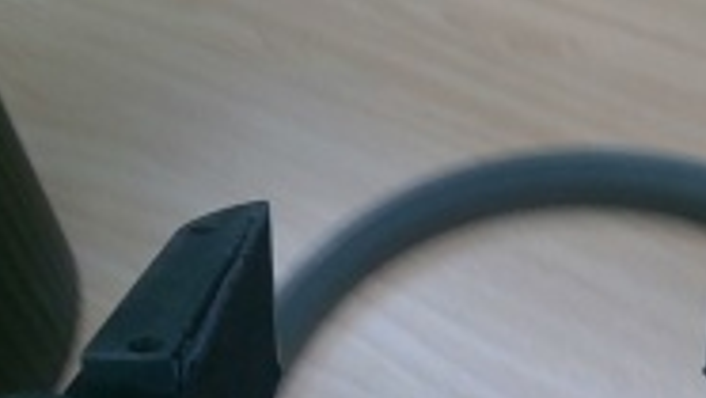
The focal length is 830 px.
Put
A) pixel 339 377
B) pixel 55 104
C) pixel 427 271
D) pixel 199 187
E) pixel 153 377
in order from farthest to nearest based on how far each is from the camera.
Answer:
pixel 55 104
pixel 199 187
pixel 427 271
pixel 339 377
pixel 153 377

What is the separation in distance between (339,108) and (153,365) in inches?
12.57

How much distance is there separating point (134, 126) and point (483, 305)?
187 mm

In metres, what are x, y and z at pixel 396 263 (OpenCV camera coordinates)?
(0.018, 0.025, 0.317)

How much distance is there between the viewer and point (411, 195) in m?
0.311

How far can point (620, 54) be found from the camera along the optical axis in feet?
1.278

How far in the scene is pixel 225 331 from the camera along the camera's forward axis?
0.079 meters

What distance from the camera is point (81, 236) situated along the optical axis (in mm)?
345

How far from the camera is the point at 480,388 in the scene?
0.905 ft

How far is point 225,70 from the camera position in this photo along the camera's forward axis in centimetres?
41.1

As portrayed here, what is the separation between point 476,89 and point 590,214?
91 millimetres

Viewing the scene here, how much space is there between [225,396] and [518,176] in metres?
0.251

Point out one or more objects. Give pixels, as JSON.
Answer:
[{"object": "grey ring", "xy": [518, 183]}]

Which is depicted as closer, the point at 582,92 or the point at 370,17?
the point at 582,92

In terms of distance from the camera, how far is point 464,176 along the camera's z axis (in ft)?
1.036

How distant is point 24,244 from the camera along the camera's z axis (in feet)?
0.903

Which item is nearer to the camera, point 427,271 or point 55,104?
point 427,271

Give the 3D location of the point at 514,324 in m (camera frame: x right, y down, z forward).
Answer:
(0.059, 0.045, 0.292)
